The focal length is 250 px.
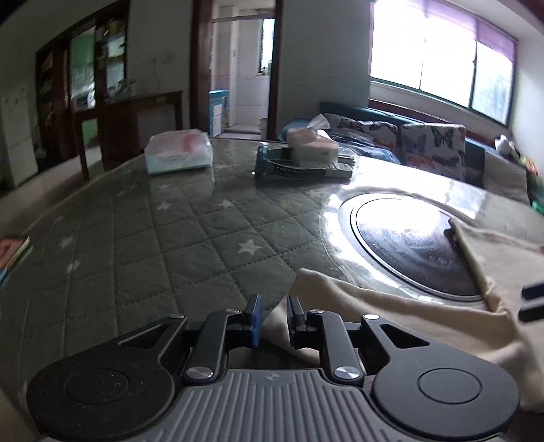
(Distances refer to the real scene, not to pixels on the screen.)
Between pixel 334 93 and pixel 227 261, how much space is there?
2.053 metres

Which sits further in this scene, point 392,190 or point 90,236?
point 392,190

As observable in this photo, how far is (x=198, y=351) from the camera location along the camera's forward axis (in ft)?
0.233

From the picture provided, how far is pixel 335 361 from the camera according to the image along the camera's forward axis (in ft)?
0.215

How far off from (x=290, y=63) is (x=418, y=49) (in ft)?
5.186

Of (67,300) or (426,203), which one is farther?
(426,203)

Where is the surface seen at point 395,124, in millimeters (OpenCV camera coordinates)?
(993, -918, 1699)

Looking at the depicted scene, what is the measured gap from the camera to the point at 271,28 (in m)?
2.869

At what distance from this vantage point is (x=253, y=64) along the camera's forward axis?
340.5cm

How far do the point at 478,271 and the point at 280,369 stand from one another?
267mm

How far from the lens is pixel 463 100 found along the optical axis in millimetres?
1946

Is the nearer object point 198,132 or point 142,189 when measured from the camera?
point 142,189

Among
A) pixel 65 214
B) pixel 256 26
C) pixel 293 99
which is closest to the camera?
pixel 65 214

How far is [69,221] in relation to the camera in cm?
26.8

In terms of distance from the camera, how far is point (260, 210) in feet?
1.027

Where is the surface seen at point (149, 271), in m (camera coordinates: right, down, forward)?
(-0.113, 0.030, 0.210)

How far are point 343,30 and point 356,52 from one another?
223 millimetres

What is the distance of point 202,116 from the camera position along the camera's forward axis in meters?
2.185

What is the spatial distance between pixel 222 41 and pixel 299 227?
14.222 feet

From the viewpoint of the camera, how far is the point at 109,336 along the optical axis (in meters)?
0.148

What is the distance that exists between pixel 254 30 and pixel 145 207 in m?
4.343

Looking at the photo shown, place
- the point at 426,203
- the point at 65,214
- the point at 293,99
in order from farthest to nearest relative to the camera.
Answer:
1. the point at 293,99
2. the point at 426,203
3. the point at 65,214

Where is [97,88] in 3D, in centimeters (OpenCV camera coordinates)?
(-211.0, -179.7, 204.1)
